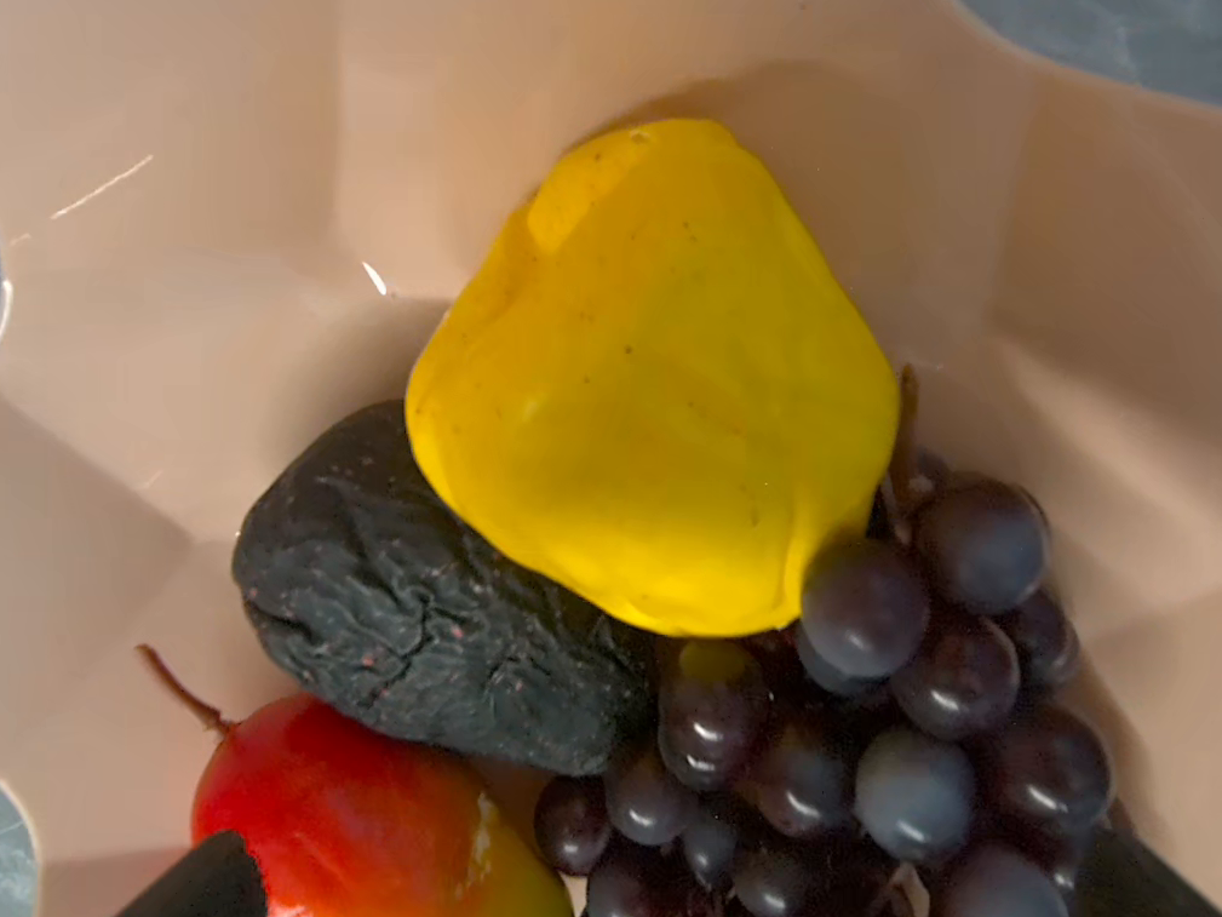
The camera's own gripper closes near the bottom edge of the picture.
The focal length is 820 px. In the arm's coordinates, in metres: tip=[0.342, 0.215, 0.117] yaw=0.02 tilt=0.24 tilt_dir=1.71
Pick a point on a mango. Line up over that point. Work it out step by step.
Mango: pixel (386, 887)
Spot straight below the gripper: (676, 676)
Gap right in the picture ≈ -0.052 m
Gap up in the picture ≈ -0.039 m
Picture right, in the arm's axes = (cos(yaw), sin(yaw)) = (cos(0.02), sin(0.02)) = (1.000, 0.020)
Picture up, in the arm's axes = (-sin(yaw), cos(yaw)) = (-0.020, 1.000)
Move = gap right × picture right + gap up × picture up = -0.052 × (1.000, 0.020) + (-0.039) × (-0.020, 1.000) = (-0.051, -0.040) m
Target = tip + move = (0.342, 0.215) + (-0.051, -0.040) = (0.291, 0.175) m
Length of the move = √((-0.051)² + (-0.040)²) = 0.065 m
Lined up to begin with (within 0.02 m)? 0.065 ≥ 0.02, so no
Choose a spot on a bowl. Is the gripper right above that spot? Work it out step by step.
Bowl: pixel (175, 81)
Spot straight below the gripper: (676, 676)
Gap right in the picture ≈ -0.074 m
Gap up in the picture ≈ 0.088 m
Picture right, in the arm's axes = (cos(yaw), sin(yaw)) = (cos(0.02), sin(0.02)) = (1.000, 0.020)
Picture up, in the arm's axes = (-sin(yaw), cos(yaw)) = (-0.020, 1.000)
Move = gap right × picture right + gap up × picture up = -0.074 × (1.000, 0.020) + 0.088 × (-0.020, 1.000) = (-0.076, 0.087) m
Target = tip + move = (0.342, 0.215) + (-0.076, 0.087) = (0.266, 0.302) m
Length of the move = √((-0.076)² + 0.087²) = 0.116 m
Lined up (within 0.02 m)? 0.116 ≥ 0.02, so no
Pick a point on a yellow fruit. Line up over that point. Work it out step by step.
Yellow fruit: pixel (649, 384)
Spot straight below the gripper: (676, 676)
Gap right in the picture ≈ -0.003 m
Gap up in the picture ≈ 0.050 m
Picture right, in the arm's axes = (cos(yaw), sin(yaw)) = (cos(0.02), sin(0.02)) = (1.000, 0.020)
Picture up, in the arm's axes = (-sin(yaw), cos(yaw)) = (-0.020, 1.000)
Move = gap right × picture right + gap up × picture up = -0.003 × (1.000, 0.020) + 0.050 × (-0.020, 1.000) = (-0.004, 0.050) m
Target = tip + move = (0.342, 0.215) + (-0.004, 0.050) = (0.338, 0.265) m
Length of the move = √((-0.004)² + 0.050²) = 0.050 m
Lined up to begin with (within 0.02 m)? 0.050 ≥ 0.02, so no
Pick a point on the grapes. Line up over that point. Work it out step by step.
Grapes: pixel (865, 774)
Spot straight below the gripper: (676, 676)
Gap right in the picture ≈ 0.030 m
Gap up in the picture ≈ -0.010 m
Picture right, in the arm's axes = (cos(yaw), sin(yaw)) = (cos(0.02), sin(0.02)) = (1.000, 0.020)
Picture up, in the arm's axes = (-sin(yaw), cos(yaw)) = (-0.020, 1.000)
Move = gap right × picture right + gap up × picture up = 0.030 × (1.000, 0.020) + (-0.010) × (-0.020, 1.000) = (0.030, -0.009) m
Target = tip + move = (0.342, 0.215) + (0.030, -0.009) = (0.372, 0.206) m
Length of the move = √(0.030² + (-0.009)²) = 0.031 m
Lined up to begin with (within 0.02 m)? 0.031 ≥ 0.02, so no
